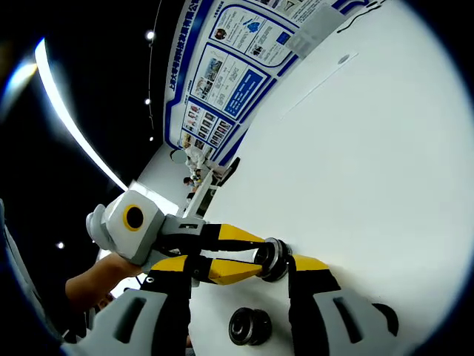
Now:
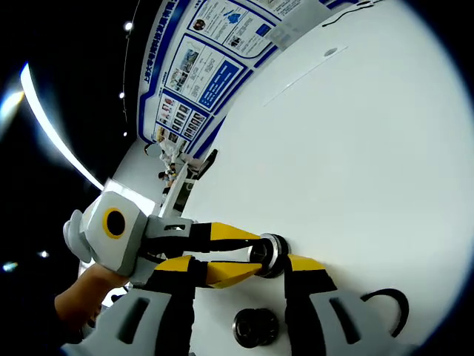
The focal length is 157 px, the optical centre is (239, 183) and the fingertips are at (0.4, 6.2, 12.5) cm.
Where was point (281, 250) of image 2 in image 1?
[282, 254]
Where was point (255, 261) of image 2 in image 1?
[257, 262]
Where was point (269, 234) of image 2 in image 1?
[274, 239]
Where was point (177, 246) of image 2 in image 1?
[188, 243]
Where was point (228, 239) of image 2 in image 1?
[234, 240]
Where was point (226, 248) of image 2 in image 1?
[233, 248]
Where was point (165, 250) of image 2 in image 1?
[178, 246]
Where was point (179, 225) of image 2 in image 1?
[192, 224]
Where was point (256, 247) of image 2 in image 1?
[261, 249]
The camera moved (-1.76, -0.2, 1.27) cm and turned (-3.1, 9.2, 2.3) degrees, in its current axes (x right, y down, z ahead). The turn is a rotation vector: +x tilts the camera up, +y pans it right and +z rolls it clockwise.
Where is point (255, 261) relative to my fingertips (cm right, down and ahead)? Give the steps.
In image 1: (257, 262)
Lens distortion: small
Corrected for the turn = (257, 262) rotated by (3.1, -9.2, -2.3) degrees = (234, 251)
Shift in x = 234 - 255 = -21 px
Pixels from centre = 234 - 239 = -5 px
Depth = (focal length * move right - pixels from centre * move ahead) / shift = (157 * (-1.76) - (-5) * 1.27) / (-21) = (-276.32 - (-6.35)) / (-21) = -269.97 / (-21) = 12.9 cm
Right of the camera ~ 1.4 cm
Down from the camera ~ 7.0 cm
From the fingertips = (right, down, depth) - fingertips = (1.4, 7.0, 12.9) - (0.4, 6.2, 12.5) = (1.0, 0.8, 0.4) cm
Between the fingers? yes
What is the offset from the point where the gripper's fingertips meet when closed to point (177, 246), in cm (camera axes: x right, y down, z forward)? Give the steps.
In image 1: (188, 243)
Lens distortion: too large to triangulate
Depth by eye ~ 14.5 cm
Right of the camera ~ -6.5 cm
Down from the camera ~ 6.5 cm
From the fingertips = (right, down, depth) - fingertips = (-6.5, 6.5, 14.5) - (0.4, 6.2, 12.5) = (-6.9, 0.3, 2.0) cm
Between the fingers? no
